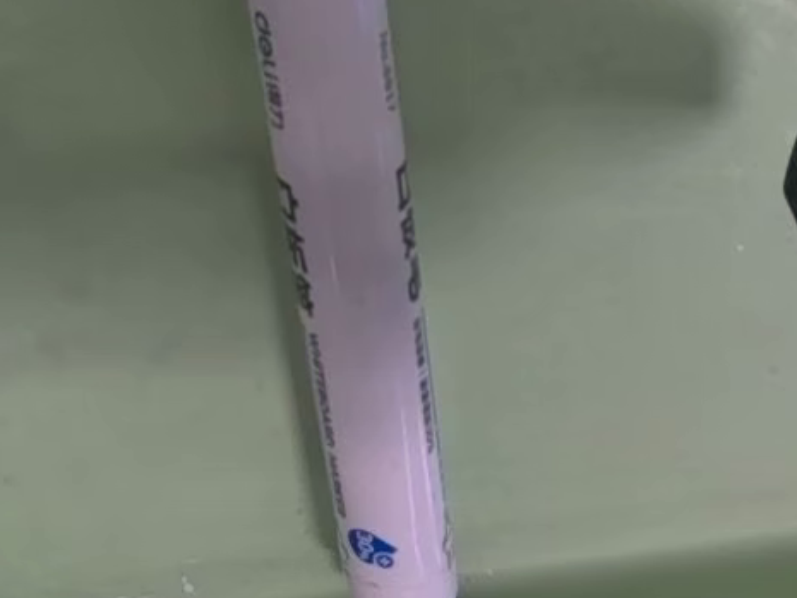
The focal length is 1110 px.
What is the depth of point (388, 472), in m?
0.15
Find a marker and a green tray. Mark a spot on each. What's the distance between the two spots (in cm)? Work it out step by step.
Marker: at (340, 256), depth ≈ 13.3 cm
Green tray: at (566, 389), depth ≈ 15.9 cm
Gap in the image plane ≈ 4.0 cm
Depth gap = 15.9 − 13.3 = 2.6 cm
Total distance = √(gap in the image plane² + depth gap²) = √(4.0² + 2.6²) = 4.8 cm
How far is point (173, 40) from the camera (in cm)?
13.6
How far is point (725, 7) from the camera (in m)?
0.13
